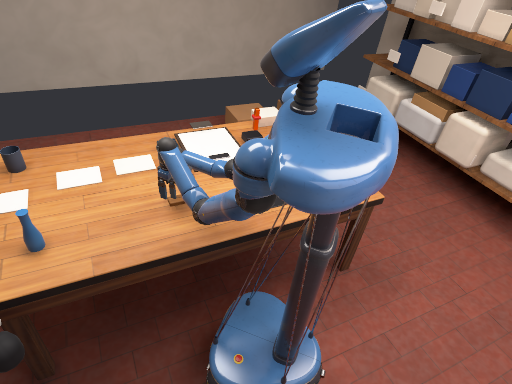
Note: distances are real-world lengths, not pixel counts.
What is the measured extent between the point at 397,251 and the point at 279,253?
37.83 inches

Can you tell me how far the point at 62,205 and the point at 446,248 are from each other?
278.9 centimetres

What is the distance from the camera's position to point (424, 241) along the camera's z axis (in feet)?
9.35

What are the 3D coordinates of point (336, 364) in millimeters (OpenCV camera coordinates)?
(464, 994, 1971)

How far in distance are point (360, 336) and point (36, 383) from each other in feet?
5.94

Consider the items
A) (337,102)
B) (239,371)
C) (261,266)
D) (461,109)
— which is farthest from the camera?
(461,109)

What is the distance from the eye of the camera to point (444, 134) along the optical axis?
322.9cm

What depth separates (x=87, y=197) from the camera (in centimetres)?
176.7

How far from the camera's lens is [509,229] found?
121.30 inches

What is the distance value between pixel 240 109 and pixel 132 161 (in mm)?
2086

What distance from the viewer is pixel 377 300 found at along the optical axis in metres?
2.34

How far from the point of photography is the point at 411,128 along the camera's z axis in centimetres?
356.6

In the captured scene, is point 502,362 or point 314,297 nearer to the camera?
point 314,297

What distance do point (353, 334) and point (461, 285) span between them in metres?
1.01

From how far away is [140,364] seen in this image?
6.125 ft

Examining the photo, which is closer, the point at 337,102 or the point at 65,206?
the point at 337,102

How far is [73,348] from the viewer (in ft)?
6.23

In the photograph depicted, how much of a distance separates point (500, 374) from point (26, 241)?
262.2cm

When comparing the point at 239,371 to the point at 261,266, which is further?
the point at 261,266

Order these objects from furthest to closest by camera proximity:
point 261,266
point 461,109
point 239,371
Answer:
point 461,109, point 261,266, point 239,371

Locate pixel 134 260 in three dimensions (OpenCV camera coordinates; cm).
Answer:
(-52.7, 29.7, 148.3)

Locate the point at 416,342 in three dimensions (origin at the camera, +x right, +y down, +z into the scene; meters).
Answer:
(0.999, 0.936, 2.128)

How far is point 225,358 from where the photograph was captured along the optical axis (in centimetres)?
166.8
